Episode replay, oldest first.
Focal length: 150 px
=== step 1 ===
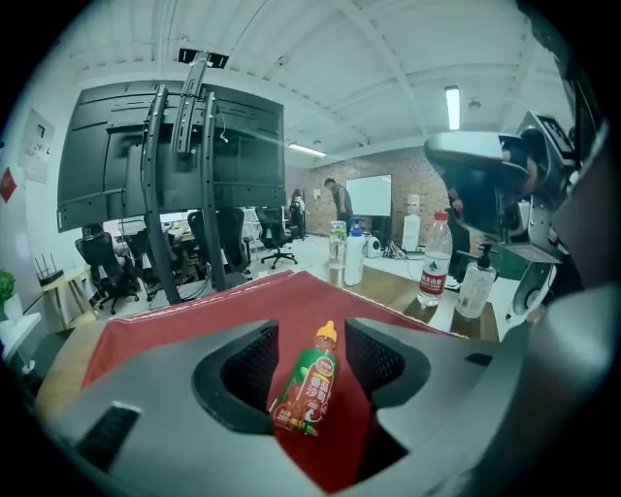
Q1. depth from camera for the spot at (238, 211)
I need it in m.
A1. roughly 1.312 m

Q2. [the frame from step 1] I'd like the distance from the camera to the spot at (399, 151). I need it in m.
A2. roughly 3.134 m

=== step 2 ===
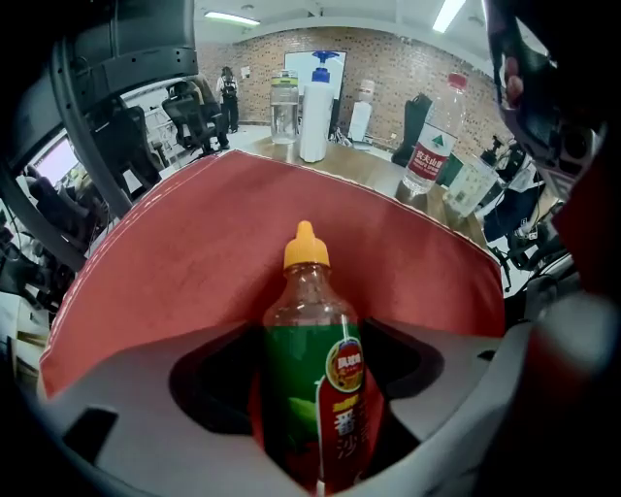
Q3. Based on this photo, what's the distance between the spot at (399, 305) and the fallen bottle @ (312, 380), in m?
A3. roughly 0.099 m

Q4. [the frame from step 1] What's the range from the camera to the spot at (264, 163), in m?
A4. roughly 0.747 m

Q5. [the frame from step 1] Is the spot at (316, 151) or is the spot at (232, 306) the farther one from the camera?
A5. the spot at (316, 151)

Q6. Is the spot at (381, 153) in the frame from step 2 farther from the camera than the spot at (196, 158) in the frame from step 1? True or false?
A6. true

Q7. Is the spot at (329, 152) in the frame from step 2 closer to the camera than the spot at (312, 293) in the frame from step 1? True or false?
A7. true

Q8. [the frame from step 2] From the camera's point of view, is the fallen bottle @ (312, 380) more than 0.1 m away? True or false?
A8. false

